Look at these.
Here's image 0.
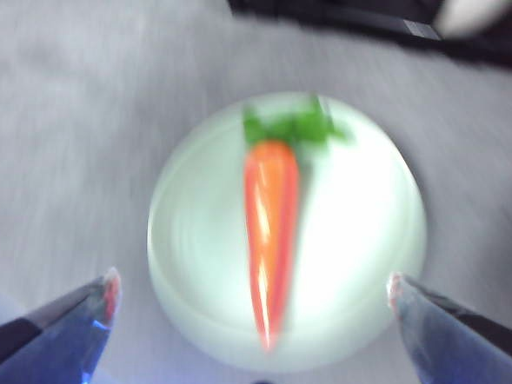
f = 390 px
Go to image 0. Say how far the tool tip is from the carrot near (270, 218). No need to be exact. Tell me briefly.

Around 0.14 m to the carrot near (270, 218).

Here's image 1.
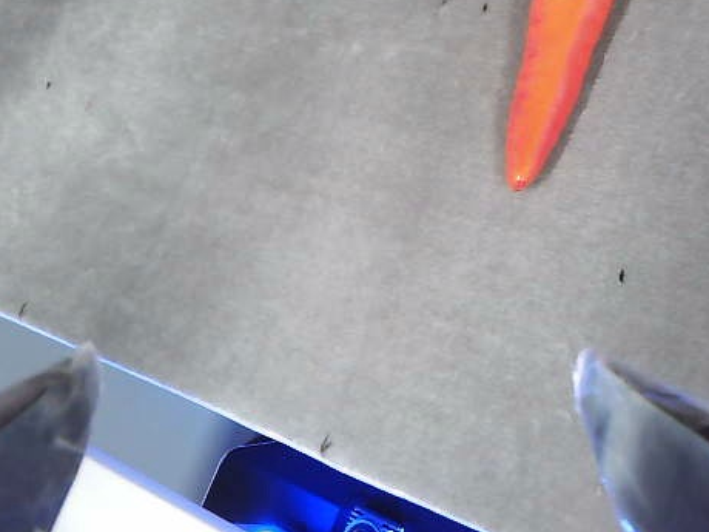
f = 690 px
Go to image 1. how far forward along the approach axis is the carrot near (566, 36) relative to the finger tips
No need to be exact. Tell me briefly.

About 0.23 m, forward only.

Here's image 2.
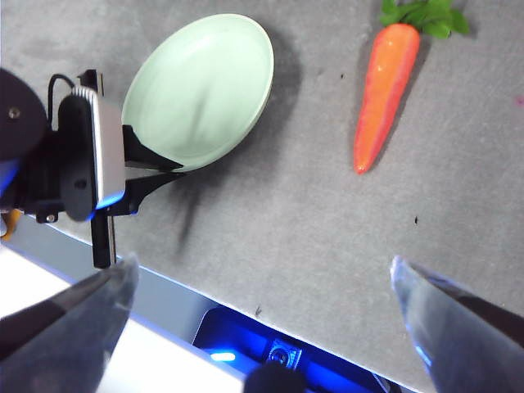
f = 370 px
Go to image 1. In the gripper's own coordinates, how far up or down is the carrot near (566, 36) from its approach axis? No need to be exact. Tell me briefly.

That's 0.04 m up, gripper frame.

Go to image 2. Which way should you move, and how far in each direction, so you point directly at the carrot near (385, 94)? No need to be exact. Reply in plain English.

0.10 m right and 0.04 m up in the end effector's frame.

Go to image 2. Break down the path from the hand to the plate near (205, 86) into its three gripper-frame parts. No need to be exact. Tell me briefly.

I'd say 0.07 m left, 0.03 m up and 0.34 m forward.

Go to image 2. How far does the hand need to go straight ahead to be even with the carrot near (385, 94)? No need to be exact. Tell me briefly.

Around 0.22 m to go.

